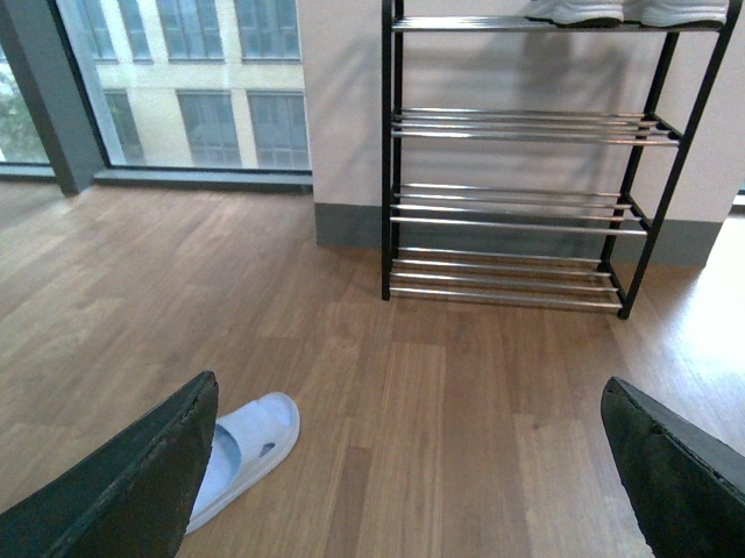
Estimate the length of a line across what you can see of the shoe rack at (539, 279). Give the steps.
Actual size ≈ 49.0 cm
Edge pixels: (382, 159), (685, 159)
Size in the image = 685 - 382 = 303 px
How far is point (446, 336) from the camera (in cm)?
89.1
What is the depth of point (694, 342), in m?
0.868
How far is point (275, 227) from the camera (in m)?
1.296
